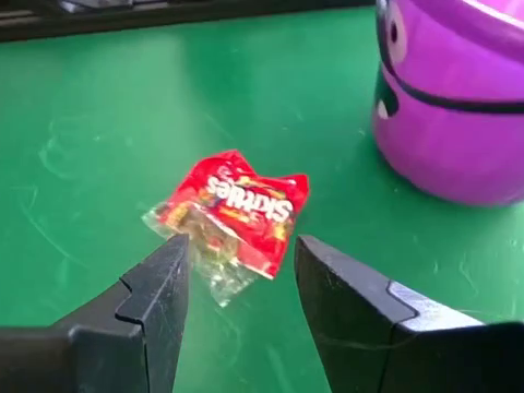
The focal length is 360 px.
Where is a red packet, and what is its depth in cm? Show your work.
Pixel: (236, 207)
Opposite edges: (195, 165), (282, 262)
Size in the image = sqrt((282 - 195)^2 + (262 - 165)^2) = 130 px
Real size: about 8.7 cm
Distance = focal length * real size / size in the image = 360 * 8.7 / 130 = 24.1 cm
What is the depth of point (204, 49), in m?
0.324
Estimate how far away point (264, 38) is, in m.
0.326
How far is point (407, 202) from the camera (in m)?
0.231
